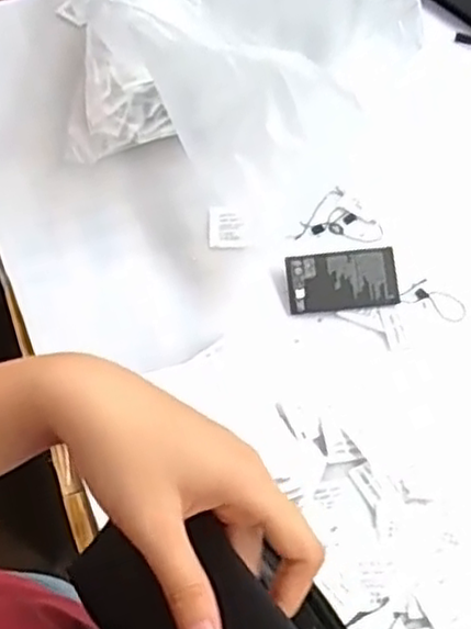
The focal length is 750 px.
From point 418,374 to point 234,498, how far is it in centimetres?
33.8

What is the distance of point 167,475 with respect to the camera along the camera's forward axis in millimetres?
298

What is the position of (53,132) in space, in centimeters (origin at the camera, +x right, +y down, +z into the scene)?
(-17.6, -17.5, 71.0)

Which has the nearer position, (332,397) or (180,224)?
(332,397)

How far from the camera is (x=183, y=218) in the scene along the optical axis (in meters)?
0.670

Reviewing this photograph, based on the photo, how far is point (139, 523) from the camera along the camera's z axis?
11.82 inches

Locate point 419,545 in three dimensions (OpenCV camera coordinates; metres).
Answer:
(0.130, 0.163, 0.543)

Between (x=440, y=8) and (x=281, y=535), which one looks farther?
(x=440, y=8)

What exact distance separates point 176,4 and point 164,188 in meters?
0.174

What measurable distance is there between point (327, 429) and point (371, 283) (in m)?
0.131

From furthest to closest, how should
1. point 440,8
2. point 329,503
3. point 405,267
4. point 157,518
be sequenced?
point 440,8
point 405,267
point 329,503
point 157,518

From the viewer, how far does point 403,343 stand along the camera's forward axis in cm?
61.9

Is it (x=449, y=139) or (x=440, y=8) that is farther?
(x=440, y=8)

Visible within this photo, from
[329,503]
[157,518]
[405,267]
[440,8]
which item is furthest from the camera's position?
[440,8]

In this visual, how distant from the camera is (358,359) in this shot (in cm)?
61.2

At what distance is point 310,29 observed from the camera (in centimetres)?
69.0

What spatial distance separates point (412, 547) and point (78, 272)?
0.348 metres

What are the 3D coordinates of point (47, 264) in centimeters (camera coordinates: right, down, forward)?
(-16.6, -4.5, 65.3)

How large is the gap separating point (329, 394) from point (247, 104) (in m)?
0.237

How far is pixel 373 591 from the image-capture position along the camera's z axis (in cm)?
52.4

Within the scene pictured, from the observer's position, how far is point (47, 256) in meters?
0.657

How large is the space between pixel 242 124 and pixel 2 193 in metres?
0.237

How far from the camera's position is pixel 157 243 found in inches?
26.15
